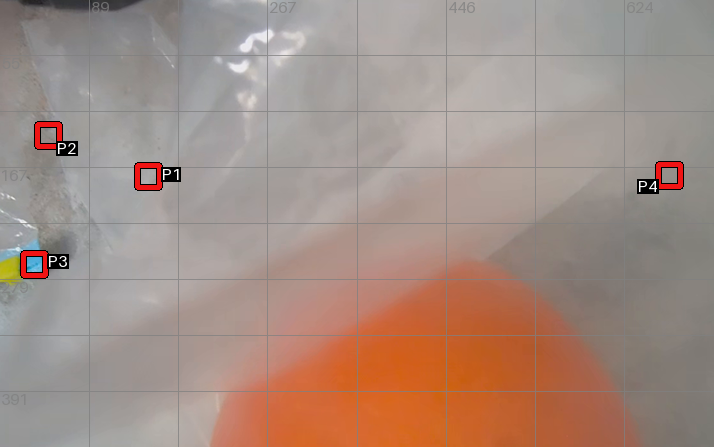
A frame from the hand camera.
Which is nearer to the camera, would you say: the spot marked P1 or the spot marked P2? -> spot marked P1
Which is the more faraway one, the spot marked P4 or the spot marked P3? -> spot marked P3
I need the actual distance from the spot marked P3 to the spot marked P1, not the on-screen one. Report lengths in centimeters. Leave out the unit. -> 7.8
